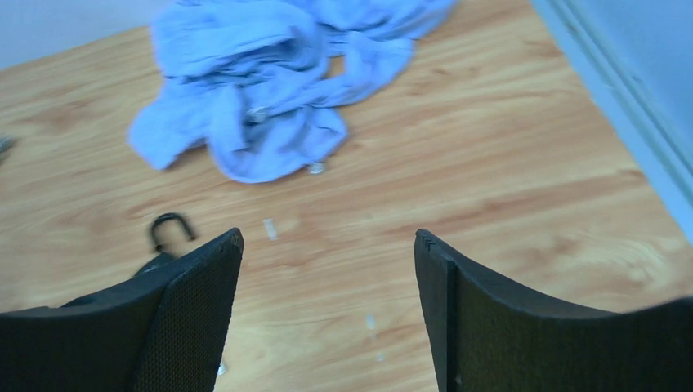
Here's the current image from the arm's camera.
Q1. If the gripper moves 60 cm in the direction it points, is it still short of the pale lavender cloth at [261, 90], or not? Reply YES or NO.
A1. NO

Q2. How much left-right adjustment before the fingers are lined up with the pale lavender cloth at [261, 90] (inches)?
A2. Left 3.5 in

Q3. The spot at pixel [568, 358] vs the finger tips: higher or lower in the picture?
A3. Lower

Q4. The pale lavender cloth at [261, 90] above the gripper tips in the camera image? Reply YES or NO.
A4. YES

